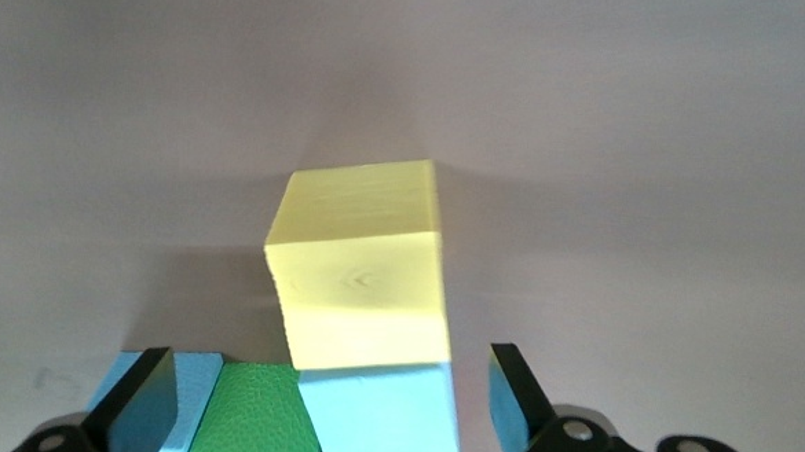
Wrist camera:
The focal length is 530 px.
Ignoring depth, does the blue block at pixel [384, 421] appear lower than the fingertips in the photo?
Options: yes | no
yes
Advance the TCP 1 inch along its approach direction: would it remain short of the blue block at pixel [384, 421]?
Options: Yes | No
Yes
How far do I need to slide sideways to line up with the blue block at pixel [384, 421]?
right: 18 millimetres
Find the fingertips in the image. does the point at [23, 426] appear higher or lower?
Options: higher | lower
lower
